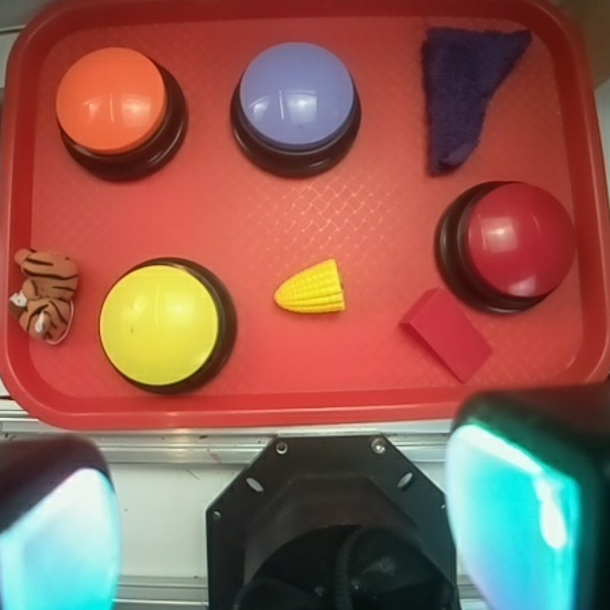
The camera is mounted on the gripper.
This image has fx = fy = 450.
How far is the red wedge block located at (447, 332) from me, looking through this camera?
around 28.4 cm
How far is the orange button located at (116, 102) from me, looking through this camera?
around 26.3 cm
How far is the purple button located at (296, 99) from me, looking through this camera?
around 26.6 cm
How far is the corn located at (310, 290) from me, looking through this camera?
around 28.0 cm
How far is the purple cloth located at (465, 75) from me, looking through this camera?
around 29.3 cm
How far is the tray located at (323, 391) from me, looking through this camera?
around 29.4 cm
